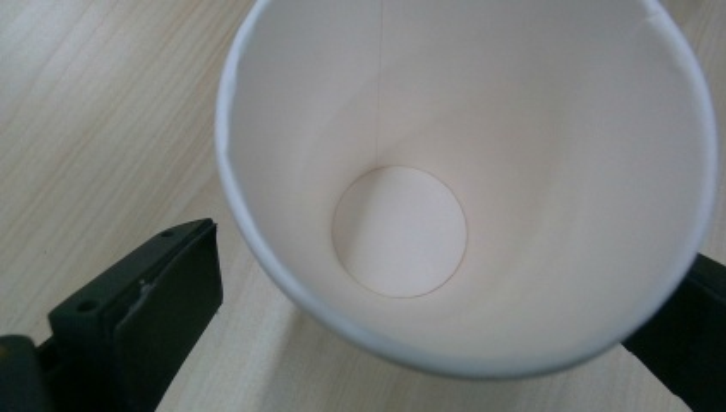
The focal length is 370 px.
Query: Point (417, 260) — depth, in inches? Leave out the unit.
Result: 6.7
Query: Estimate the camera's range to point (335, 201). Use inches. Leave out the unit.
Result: 6.7
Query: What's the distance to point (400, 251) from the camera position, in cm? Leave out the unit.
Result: 17.2
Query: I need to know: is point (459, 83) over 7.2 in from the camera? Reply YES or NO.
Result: NO
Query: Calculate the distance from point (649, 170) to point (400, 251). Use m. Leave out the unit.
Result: 0.105
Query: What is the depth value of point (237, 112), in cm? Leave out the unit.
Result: 7.8
